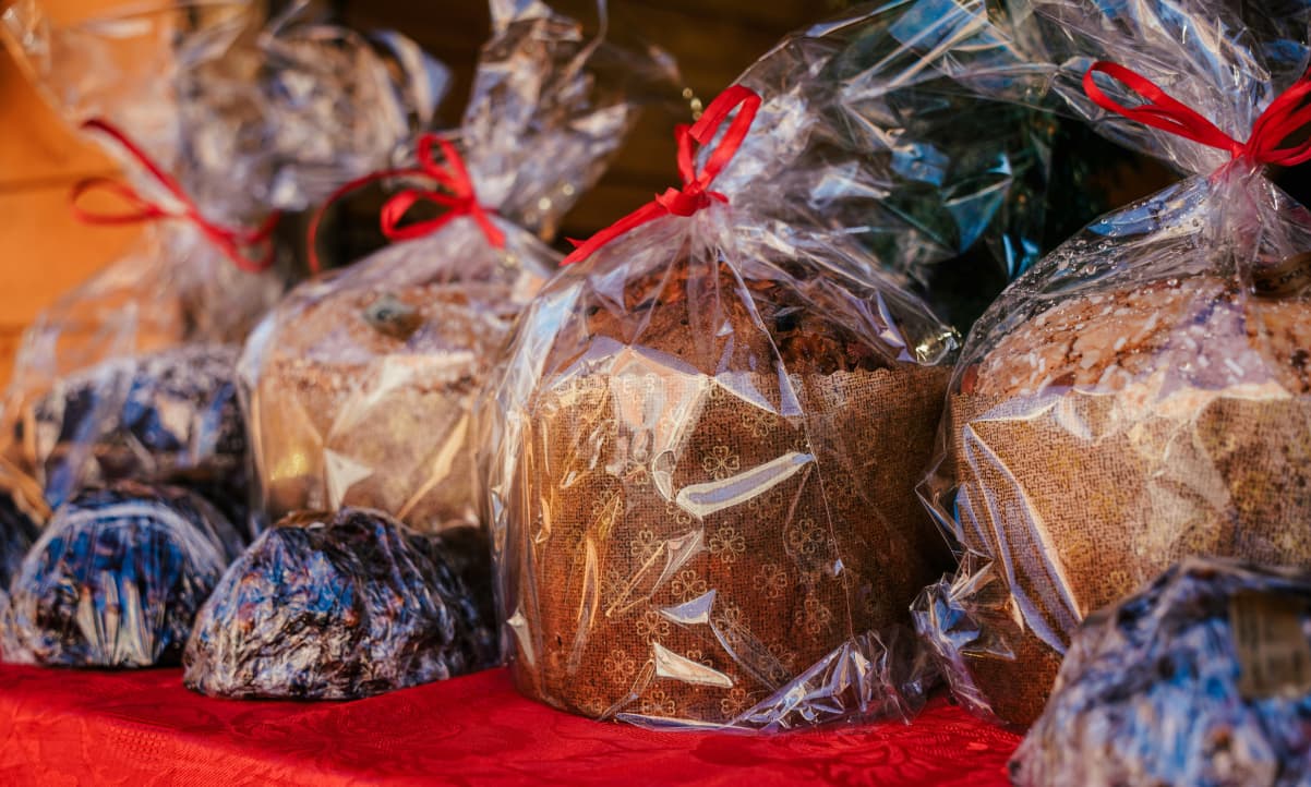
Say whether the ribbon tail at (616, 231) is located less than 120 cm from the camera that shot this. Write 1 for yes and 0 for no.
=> 1
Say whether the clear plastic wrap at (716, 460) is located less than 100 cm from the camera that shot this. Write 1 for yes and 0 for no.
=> 1
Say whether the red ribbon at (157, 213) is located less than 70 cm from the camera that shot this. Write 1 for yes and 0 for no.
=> 0
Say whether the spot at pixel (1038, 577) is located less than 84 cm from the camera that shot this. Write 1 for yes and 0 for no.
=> 1
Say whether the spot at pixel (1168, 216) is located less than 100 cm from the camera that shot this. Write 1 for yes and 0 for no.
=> 1
